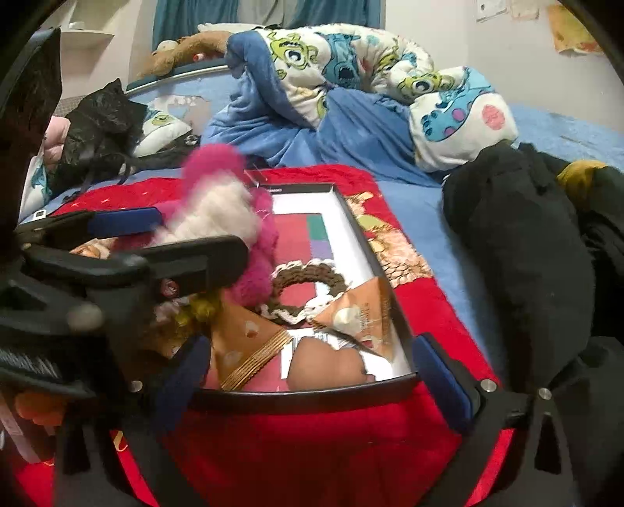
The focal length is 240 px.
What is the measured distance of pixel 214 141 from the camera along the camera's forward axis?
64.6 cm

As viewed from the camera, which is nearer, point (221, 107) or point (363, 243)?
point (363, 243)

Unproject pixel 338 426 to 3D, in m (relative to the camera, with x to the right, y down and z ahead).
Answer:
(0.016, 0.091, 0.112)

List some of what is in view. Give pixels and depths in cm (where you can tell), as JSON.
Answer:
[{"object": "brown-and-white crocheted ring", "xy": [308, 285]}, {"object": "shallow black-rimmed tray", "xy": [351, 218], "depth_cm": 26.2}, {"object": "small brown soft toy", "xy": [328, 367], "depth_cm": 11.1}]

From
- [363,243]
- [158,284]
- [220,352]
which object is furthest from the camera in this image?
[363,243]

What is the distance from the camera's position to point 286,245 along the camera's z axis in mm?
267

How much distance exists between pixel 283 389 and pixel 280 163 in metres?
0.642

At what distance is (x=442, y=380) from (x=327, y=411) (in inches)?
2.78

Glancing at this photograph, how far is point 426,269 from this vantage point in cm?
24.1

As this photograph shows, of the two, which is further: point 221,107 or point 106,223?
point 221,107

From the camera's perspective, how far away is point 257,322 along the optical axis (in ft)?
0.459

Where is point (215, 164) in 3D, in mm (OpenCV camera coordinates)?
(-51, -53, 113)

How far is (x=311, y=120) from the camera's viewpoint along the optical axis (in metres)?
0.647

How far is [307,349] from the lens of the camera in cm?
12.0

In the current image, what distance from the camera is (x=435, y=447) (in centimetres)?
9.2

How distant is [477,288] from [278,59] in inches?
29.13

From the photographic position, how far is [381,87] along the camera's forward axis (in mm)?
754

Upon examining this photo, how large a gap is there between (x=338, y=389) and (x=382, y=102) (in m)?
0.842
